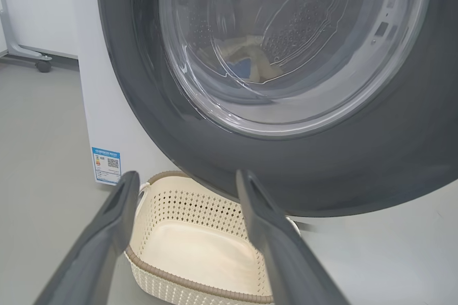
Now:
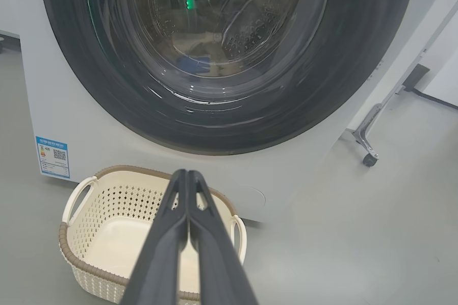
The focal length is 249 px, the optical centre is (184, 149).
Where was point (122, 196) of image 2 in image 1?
[171, 200]
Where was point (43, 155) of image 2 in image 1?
[98, 164]
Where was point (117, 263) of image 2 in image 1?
[172, 264]
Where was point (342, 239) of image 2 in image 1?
[402, 241]
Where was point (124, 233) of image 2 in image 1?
[175, 236]
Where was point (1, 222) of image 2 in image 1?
[63, 226]
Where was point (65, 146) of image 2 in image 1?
[118, 155]
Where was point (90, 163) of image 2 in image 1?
[141, 170]
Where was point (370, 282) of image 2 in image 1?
[436, 286]
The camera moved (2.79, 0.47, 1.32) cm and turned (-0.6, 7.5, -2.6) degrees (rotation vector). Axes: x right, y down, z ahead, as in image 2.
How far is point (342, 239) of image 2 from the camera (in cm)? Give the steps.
Match in image 1: (402, 241)
Lens distortion: too large to triangulate
Depth ≈ 73.8 cm
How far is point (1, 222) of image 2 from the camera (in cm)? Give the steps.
Match in image 1: (63, 226)
Lens distortion: too large to triangulate
Depth ≈ 48.1 cm
